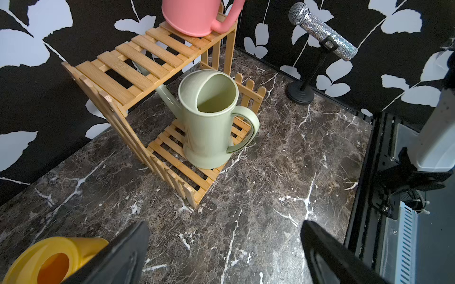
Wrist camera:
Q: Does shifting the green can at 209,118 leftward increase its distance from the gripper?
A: yes
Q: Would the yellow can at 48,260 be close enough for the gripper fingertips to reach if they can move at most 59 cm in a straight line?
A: yes
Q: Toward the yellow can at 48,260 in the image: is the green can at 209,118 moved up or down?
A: down
